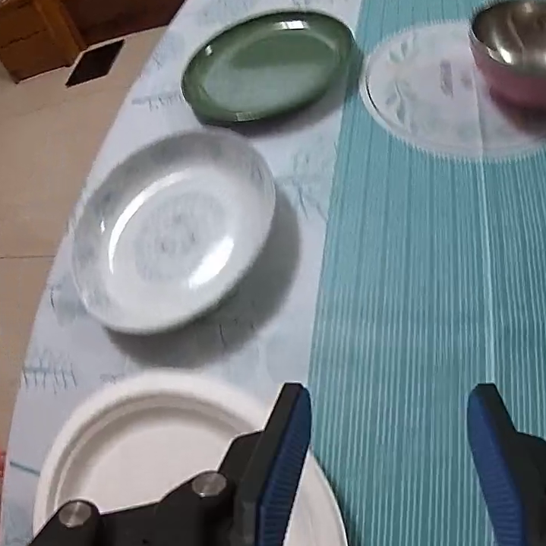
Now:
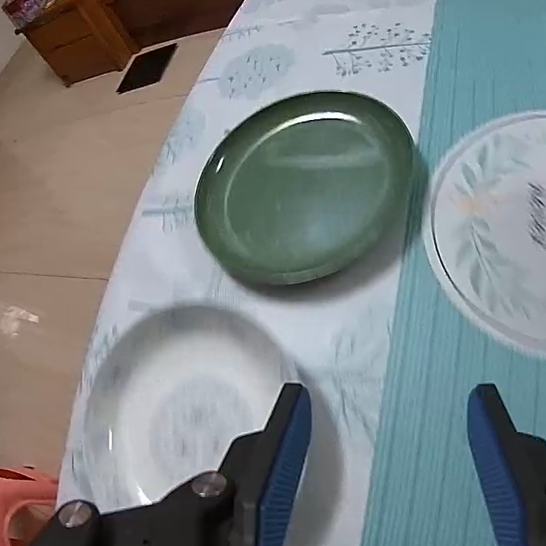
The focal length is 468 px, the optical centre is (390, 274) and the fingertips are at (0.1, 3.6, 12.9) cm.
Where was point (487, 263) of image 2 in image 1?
[409, 105]
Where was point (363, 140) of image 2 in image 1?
[313, 38]
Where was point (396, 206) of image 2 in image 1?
[339, 73]
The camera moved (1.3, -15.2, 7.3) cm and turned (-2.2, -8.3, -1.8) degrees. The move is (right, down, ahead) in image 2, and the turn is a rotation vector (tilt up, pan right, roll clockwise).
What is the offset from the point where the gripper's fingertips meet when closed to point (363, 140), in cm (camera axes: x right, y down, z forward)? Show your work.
In image 1: (313, 38)
Lens distortion: too large to triangulate
Depth ≈ 34.7 cm
Right of the camera ≈ -2.1 cm
Down from the camera ≈ -10.3 cm
From the fingertips = (right, down, depth) − fingertips = (-2.1, -10.3, 34.7) − (0.1, 3.6, 12.9) = (-2.2, -13.9, 21.8) cm
Would closing now pinch that exact spot? no
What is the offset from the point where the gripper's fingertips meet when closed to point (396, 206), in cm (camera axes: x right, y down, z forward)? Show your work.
In image 1: (339, 73)
Lens distortion: too large to triangulate
Depth ≈ 31.9 cm
Right of the camera = (x − centre x) × depth / focal length = (396 − 390) × 31.9 / 468 = 0.4 cm
Down from the camera = (y − centre y) × depth / focal length = (206 − 274) × 31.9 / 468 = -4.6 cm
From the fingertips = (right, down, depth) − fingertips = (0.4, -4.6, 31.9) − (0.1, 3.6, 12.9) = (0.3, -8.2, 19.0) cm
Would closing now pinch that exact spot? no
